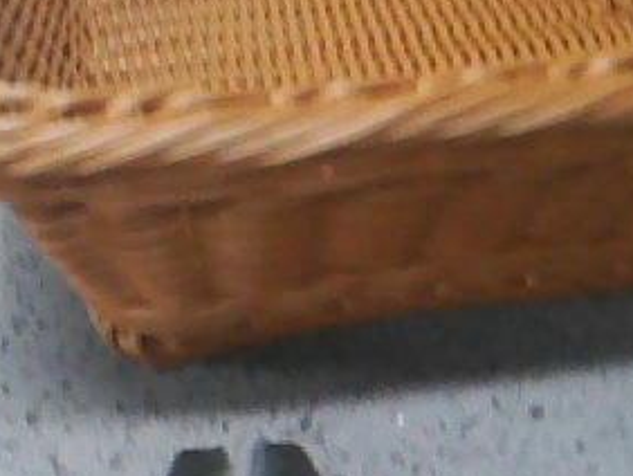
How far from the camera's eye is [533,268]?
23.2 cm

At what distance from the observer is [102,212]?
0.186 m

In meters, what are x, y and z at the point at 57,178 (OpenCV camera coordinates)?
(-0.040, -0.009, 0.170)

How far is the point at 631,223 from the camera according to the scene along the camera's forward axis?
0.737 feet

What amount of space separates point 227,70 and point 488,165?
0.153 metres

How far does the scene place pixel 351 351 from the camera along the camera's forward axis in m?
0.231

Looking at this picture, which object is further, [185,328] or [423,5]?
[423,5]

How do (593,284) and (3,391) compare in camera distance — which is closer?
(3,391)

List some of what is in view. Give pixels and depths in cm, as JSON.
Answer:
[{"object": "brown wicker basket", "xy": [411, 108], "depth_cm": 17.7}]

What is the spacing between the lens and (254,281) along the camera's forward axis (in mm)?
211

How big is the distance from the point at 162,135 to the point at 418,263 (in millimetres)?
71

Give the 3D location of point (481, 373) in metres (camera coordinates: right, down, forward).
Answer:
(0.033, 0.027, 0.225)

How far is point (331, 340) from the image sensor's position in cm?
23.4

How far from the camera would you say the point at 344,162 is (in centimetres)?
18.3

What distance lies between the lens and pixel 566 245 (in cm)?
22.7

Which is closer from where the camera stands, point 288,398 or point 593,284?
point 288,398

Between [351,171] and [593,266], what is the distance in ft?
0.242

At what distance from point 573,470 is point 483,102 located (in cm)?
7.0
